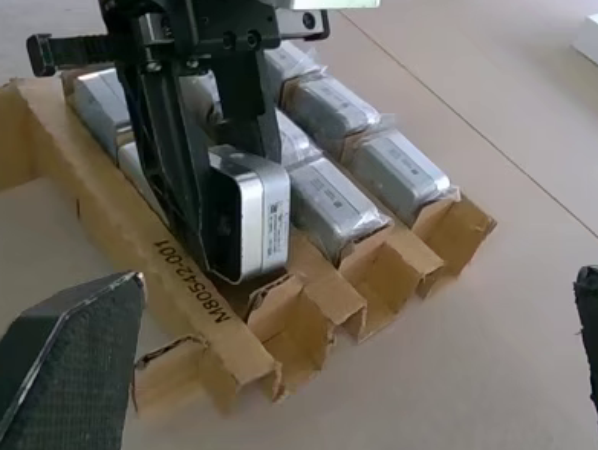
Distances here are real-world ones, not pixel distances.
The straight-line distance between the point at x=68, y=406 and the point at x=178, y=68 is 15.3 centimeters.
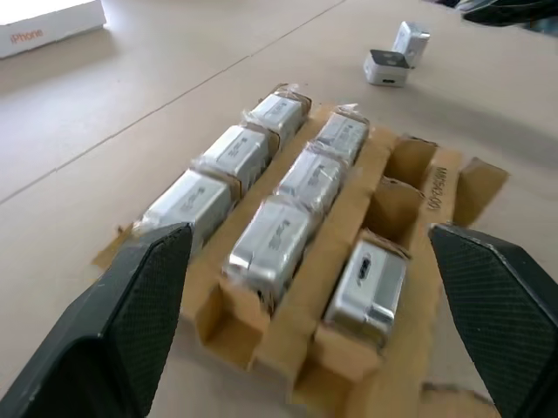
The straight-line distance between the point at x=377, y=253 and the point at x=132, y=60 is 29.9 centimeters.
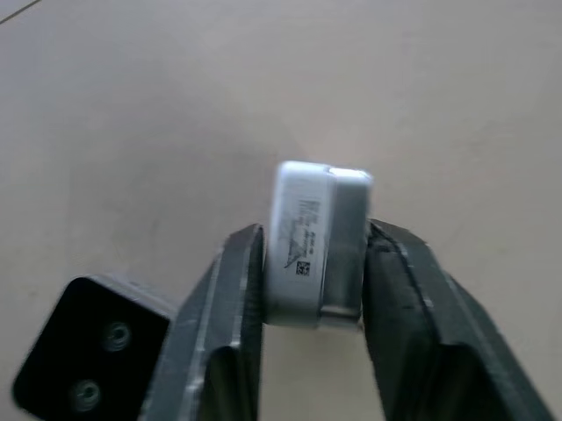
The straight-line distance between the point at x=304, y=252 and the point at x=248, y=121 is 7.2 centimeters.
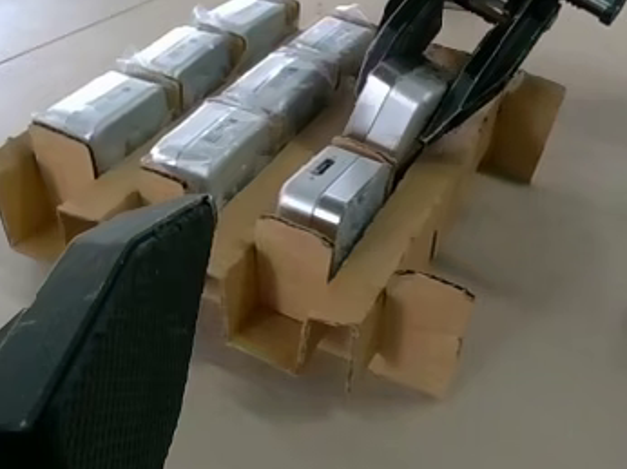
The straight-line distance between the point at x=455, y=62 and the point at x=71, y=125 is 15.2 centimeters.
